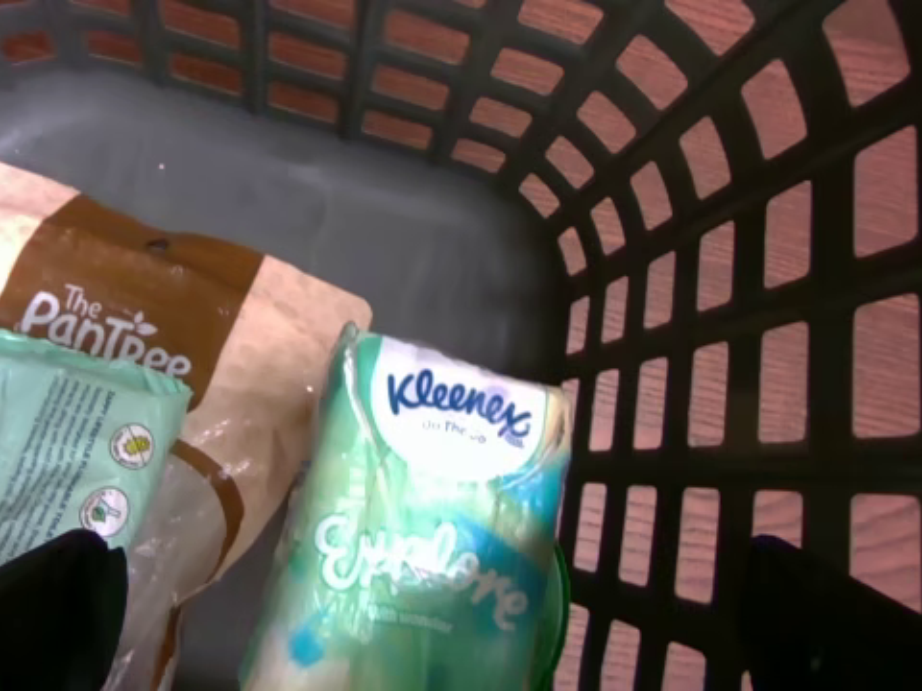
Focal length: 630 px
Would the tan snack bag at pixel (x=2, y=248) be on the right or left hand side of a person looking over the camera's shoulder?
left
After applying np.flipud to the image, which would appear higher, the teal pack at pixel (x=404, y=605) or the pale green packet at pixel (x=20, y=438)?
the teal pack
Which side of the teal pack at pixel (x=404, y=605), right or left, should a spoon go if it must sit between the teal pack at pixel (x=404, y=605) and the pale green packet at pixel (x=20, y=438) in the picture?
left
Claim one: the pale green packet at pixel (x=20, y=438) sits left of the teal pack at pixel (x=404, y=605). Claim two: the pale green packet at pixel (x=20, y=438) sits right of the teal pack at pixel (x=404, y=605). Which claim is false, the first claim or the second claim?
the second claim
With a dark bar growing down from the image's top, would the teal pack at pixel (x=404, y=605) stay uncovered longer than the pale green packet at pixel (x=20, y=438)?
yes
